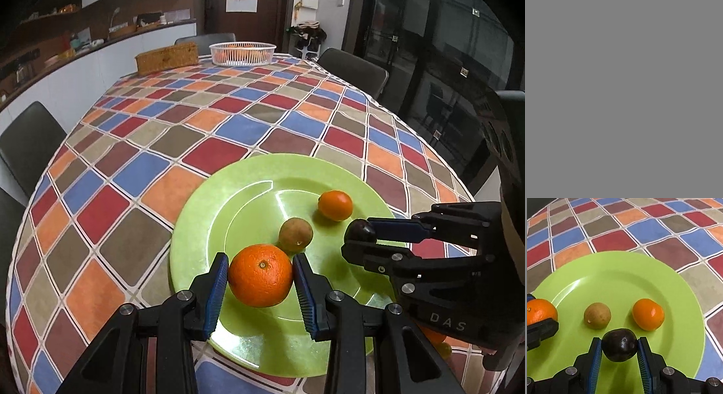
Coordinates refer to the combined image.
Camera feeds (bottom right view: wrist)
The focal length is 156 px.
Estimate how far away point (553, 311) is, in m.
0.139
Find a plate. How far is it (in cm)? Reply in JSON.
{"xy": [617, 272], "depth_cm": 20.7}
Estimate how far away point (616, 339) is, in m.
0.113
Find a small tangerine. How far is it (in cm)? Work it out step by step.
Position in the image: (648, 314)
Edge pixels: (633, 305), (662, 324)
Size in pixels = sqrt((662 - 633)**2 + (324 - 305)**2) = 35 px
Physical size ~ 3.5 cm
Distance from the camera = focal length * physical size / size in pixels = 156 * 3.5 / 35 = 15.6 cm
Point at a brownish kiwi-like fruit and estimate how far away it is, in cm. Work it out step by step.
Position in the image: (597, 315)
Edge pixels: (583, 315), (611, 315)
Size in pixels = 611 - 583 = 28 px
Physical size ~ 3.0 cm
Distance from the camera = focal length * physical size / size in pixels = 156 * 3.0 / 28 = 16.7 cm
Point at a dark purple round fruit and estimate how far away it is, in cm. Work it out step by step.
Position in the image: (620, 345)
Edge pixels: (614, 329), (625, 361)
Size in pixels = sqrt((625 - 614)**2 + (361 - 329)**2) = 34 px
Physical size ~ 2.6 cm
Distance from the camera = focal length * physical size / size in pixels = 156 * 2.6 / 34 = 11.9 cm
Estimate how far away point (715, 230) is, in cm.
26.6
